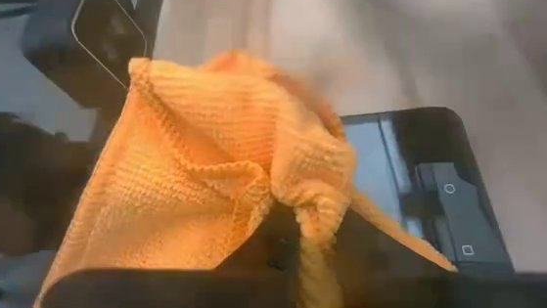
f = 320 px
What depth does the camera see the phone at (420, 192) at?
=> 11.5 cm
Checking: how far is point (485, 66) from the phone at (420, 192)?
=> 6.5 cm
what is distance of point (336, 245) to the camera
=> 7.6 cm
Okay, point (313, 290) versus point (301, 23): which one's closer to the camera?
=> Point (313, 290)
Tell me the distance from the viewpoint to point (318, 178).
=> 10.0 cm
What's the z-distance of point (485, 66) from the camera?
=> 13.2 cm
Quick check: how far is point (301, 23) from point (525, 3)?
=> 10.4 cm
